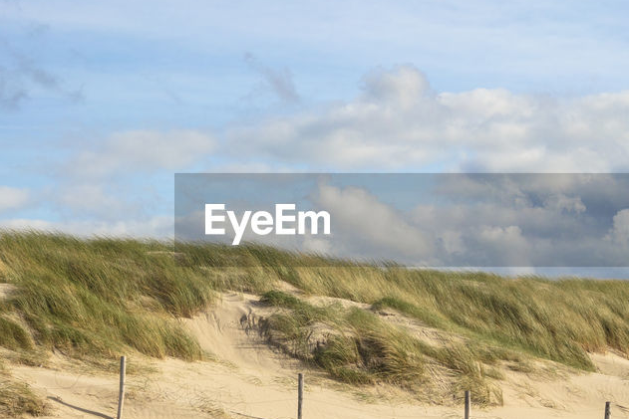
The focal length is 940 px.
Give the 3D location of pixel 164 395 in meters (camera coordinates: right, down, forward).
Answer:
(-2.63, 3.30, 16.78)

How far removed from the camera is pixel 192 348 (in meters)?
19.7

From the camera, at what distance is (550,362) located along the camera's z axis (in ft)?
72.7

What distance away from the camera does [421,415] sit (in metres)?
18.5

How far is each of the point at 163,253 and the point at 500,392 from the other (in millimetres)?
8882

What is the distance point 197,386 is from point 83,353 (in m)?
2.22

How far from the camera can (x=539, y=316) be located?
25018mm

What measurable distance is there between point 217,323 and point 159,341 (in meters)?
2.33

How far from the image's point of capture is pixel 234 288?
894 inches

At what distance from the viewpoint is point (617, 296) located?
29671 millimetres

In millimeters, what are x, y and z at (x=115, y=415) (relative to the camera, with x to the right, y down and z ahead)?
(-3343, 3479, 16014)

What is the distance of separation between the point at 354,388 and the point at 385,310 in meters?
3.49

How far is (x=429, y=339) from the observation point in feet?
69.7

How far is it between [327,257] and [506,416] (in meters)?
8.06

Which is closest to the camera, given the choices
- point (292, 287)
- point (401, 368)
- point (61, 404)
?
point (61, 404)

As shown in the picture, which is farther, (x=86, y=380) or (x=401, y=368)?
(x=401, y=368)

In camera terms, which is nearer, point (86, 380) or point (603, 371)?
point (86, 380)

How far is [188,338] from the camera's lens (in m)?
19.8

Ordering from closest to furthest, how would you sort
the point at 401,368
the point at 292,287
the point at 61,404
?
the point at 61,404
the point at 401,368
the point at 292,287

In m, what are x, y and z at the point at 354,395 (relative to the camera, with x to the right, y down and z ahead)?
(0.82, 3.80, 19.12)

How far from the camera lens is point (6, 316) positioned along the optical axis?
59.0 feet

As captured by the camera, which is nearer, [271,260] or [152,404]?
[152,404]

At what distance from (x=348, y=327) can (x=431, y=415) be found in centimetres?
313
